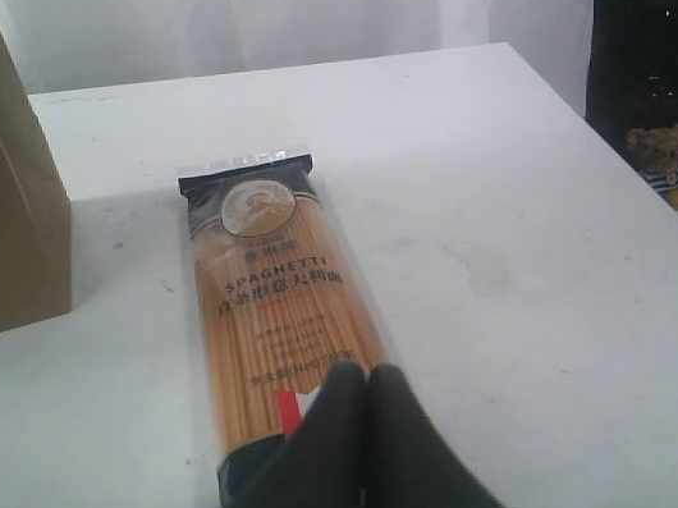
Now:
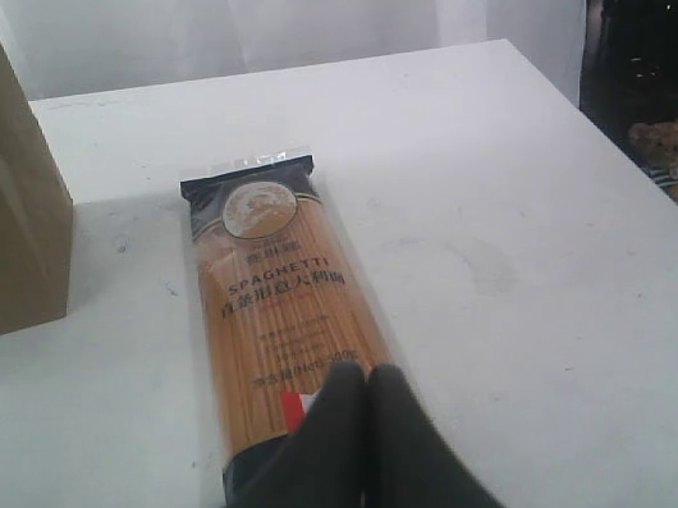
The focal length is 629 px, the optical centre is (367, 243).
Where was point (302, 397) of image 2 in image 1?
[298, 396]
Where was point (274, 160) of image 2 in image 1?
[273, 159]
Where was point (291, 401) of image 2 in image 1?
[287, 400]
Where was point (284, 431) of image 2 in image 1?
[280, 430]
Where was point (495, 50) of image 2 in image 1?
[497, 54]
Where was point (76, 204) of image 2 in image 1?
[73, 200]
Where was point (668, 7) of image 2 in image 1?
[667, 13]
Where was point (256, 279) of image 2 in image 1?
[254, 277]
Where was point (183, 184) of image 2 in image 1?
[181, 181]
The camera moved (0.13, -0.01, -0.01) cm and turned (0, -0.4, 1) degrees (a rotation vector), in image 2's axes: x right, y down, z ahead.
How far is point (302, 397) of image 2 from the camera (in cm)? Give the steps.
Match in image 1: (298, 396)
Lens distortion: small
With the camera's turn undone = (298, 396) rotated by (0, 0.4, -1) degrees = (305, 397)
Parallax in x = 305 - 302 = 3 px, too small to triangulate
Depth: about 29.1 cm
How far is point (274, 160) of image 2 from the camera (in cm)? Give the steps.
Match in image 1: (273, 159)
Lens distortion: small
With the camera's turn undone = (273, 159) rotated by (0, 0.4, -1) degrees = (276, 161)
Parallax in x = 276 - 274 = 2 px, too small to triangulate
Depth: about 48.1 cm
